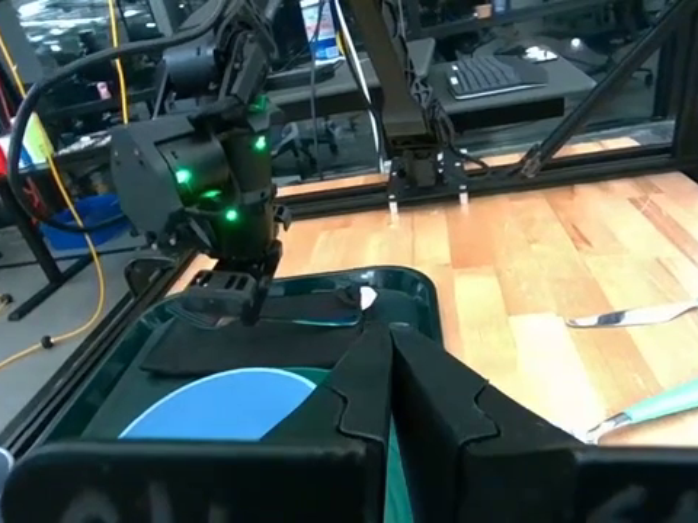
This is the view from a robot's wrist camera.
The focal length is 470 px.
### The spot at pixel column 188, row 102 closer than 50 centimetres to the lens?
Yes.

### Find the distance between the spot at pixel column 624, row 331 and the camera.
Approximately 42.4 centimetres.

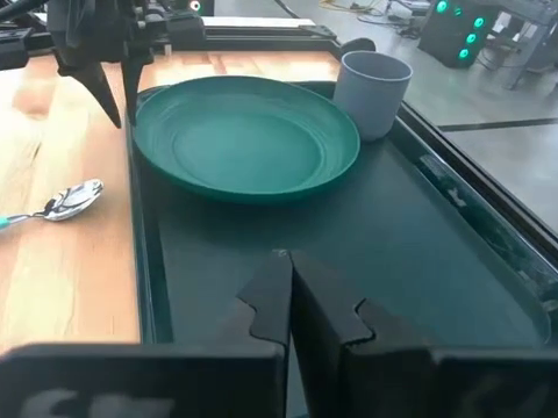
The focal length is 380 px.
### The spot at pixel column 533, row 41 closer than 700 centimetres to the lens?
Yes.

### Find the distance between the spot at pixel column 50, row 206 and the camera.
Approximately 32.7 centimetres.

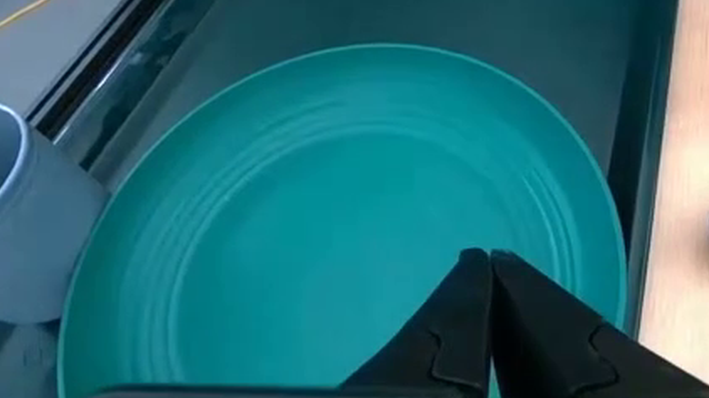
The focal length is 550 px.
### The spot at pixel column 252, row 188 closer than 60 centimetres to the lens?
Yes.

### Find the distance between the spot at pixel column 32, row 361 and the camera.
Approximately 30.5 centimetres.

